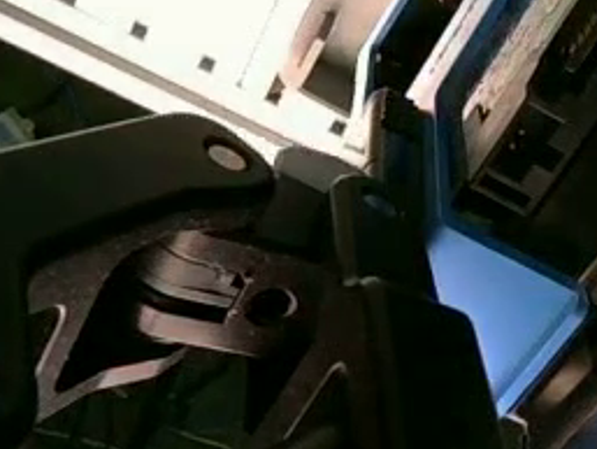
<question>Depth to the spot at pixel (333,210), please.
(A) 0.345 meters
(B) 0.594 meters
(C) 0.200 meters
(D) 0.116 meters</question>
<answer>(D)</answer>
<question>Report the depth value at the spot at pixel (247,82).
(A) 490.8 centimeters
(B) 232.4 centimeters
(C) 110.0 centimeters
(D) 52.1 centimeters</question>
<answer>(D)</answer>
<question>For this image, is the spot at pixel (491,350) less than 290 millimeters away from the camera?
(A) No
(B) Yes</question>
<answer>(B)</answer>
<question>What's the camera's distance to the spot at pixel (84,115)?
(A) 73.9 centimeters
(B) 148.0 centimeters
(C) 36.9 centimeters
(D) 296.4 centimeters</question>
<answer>(B)</answer>
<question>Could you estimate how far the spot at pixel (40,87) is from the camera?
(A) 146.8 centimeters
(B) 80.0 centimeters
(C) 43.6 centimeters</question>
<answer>(A)</answer>
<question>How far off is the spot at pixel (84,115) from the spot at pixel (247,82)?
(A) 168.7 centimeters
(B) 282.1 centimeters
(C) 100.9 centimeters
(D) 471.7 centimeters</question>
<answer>(C)</answer>
